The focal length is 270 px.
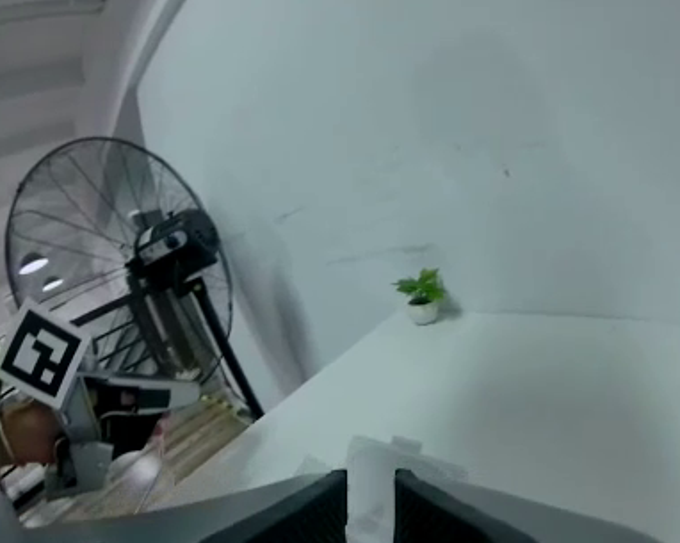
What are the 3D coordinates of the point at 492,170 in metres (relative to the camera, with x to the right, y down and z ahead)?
(0.247, -0.182, 0.416)

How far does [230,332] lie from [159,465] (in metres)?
0.969

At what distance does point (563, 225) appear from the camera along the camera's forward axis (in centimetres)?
35.6

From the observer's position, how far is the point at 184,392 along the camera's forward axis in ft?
0.810

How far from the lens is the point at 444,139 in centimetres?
45.6

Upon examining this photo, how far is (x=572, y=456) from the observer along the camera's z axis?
0.141m

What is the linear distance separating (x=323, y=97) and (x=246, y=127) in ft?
0.991

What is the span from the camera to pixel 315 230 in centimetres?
71.0

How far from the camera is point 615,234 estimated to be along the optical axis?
302 millimetres

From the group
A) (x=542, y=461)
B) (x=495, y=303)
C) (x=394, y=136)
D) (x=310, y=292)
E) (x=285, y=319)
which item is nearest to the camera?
(x=542, y=461)

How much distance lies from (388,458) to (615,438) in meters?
0.221

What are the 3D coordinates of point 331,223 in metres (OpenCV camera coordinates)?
(-0.020, -0.117, 0.669)

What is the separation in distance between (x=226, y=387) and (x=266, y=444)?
1948mm

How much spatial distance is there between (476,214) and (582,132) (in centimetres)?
22.0

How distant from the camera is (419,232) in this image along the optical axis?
53.0 cm

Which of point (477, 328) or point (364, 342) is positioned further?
point (364, 342)

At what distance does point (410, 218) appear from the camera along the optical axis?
536 millimetres

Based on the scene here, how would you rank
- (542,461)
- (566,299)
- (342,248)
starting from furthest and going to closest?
(342,248) → (566,299) → (542,461)

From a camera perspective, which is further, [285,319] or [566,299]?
[285,319]

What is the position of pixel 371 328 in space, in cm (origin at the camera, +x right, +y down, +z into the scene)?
(7.8, 14.3, 67.1)

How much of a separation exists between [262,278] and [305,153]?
440mm

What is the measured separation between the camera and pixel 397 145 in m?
0.515

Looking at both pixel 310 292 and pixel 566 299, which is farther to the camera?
pixel 310 292
